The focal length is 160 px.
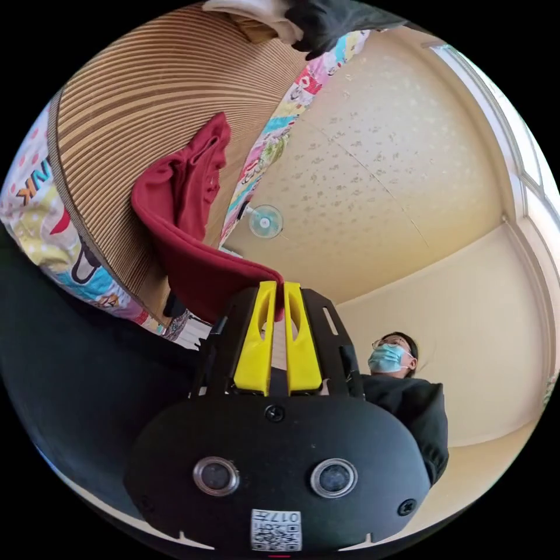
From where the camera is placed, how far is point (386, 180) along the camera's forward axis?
111.5 cm

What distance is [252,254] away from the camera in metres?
2.406

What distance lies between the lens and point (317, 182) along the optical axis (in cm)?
131.8

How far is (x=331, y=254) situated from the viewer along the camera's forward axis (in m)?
2.076

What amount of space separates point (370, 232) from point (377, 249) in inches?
12.05

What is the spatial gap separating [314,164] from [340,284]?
6.198 ft

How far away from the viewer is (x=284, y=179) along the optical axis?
4.418ft

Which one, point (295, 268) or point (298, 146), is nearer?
point (298, 146)

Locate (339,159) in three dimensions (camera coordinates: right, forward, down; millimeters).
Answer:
(474, 1085, -1048)

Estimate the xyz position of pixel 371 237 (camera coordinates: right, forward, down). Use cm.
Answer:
(102.5, 168.8, -55.7)

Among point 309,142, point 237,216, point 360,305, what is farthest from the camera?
point 360,305

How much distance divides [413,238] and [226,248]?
8.356 feet

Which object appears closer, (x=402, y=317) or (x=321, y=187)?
(x=321, y=187)

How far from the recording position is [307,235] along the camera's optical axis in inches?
74.69

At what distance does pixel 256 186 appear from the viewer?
1458mm

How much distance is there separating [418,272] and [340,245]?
4.269 ft

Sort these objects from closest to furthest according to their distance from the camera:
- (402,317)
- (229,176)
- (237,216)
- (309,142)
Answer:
(229,176) → (309,142) → (237,216) → (402,317)

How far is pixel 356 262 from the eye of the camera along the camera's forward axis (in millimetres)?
2094

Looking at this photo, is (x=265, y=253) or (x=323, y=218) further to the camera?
(x=265, y=253)

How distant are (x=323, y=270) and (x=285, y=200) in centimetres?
121.1

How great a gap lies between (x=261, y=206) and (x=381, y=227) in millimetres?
1295

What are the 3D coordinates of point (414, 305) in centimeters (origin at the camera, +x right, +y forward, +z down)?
(181.2, 181.6, 27.3)

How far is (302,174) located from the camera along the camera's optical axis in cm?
127.1
